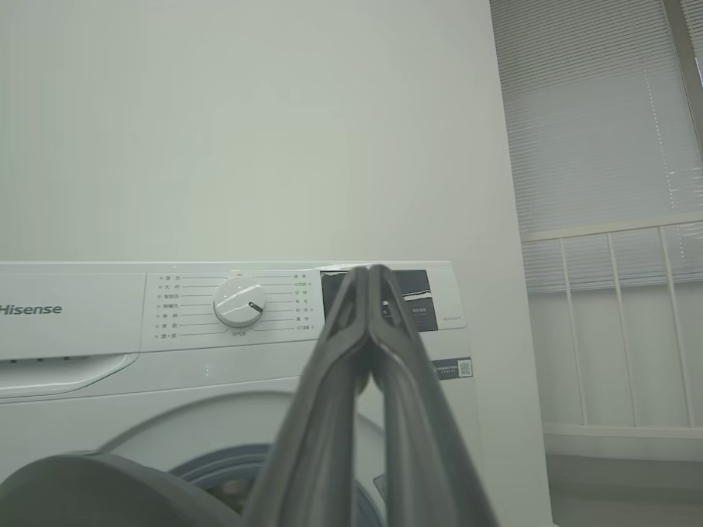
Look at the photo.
Which is nearer in depth, the surface at <663, 448> or the surface at <138, 419>? Use a full sentence.

For the surface at <663, 448> versus the surface at <138, 419>, closer to the camera is the surface at <138, 419>.

How far apart, point to point, are the surface at <138, 419> and the surface at <687, 261>? Reply in plain English.

Straight-line distance, the surface at <138, 419> to the surface at <687, 261>: 1.93 metres.

Measure the straight-line distance from the surface at <550, 479> to the surface at <246, 343>. Use a full sentence.

The surface at <246, 343> lies at a distance from the surface at <550, 479> of about 1.71 metres.

How much is the distance from the surface at <654, 202> to the surface at <161, 318>? Use a full sentence.

As the crow flies, the surface at <654, 202> to the surface at <161, 318> is 1.84 metres.

